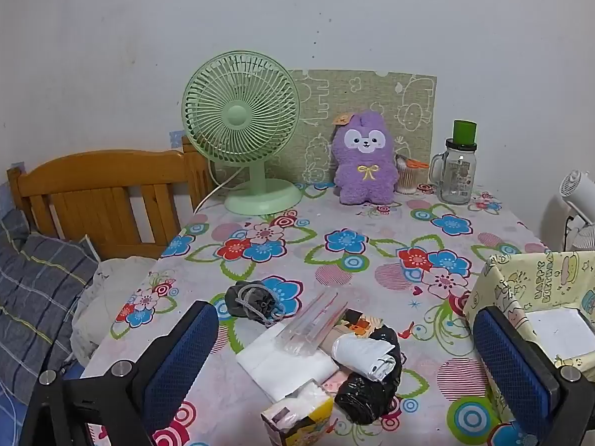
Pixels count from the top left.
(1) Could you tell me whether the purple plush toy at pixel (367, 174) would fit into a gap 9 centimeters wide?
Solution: No.
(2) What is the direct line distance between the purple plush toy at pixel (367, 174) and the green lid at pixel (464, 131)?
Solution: 23.3 centimeters.
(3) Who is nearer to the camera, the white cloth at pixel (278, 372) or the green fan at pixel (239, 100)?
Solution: The white cloth.
